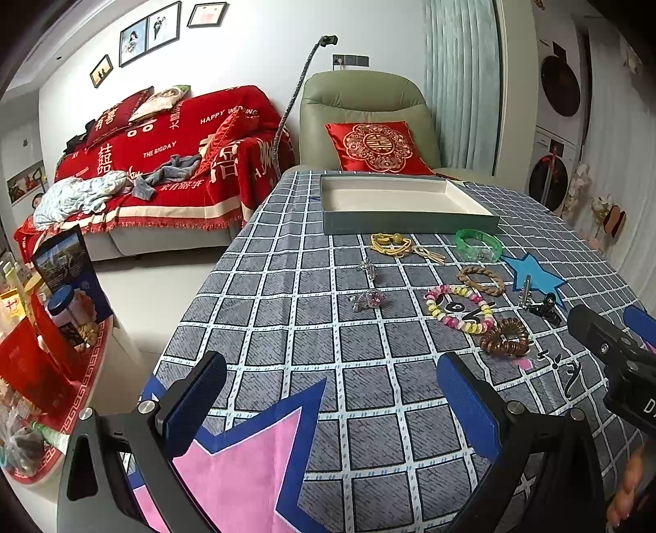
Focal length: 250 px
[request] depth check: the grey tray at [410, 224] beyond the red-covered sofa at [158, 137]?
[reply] no
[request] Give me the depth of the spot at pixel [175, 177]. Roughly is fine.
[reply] roughly 1.02 meters
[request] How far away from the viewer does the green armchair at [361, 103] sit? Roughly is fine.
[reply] roughly 1.11 meters
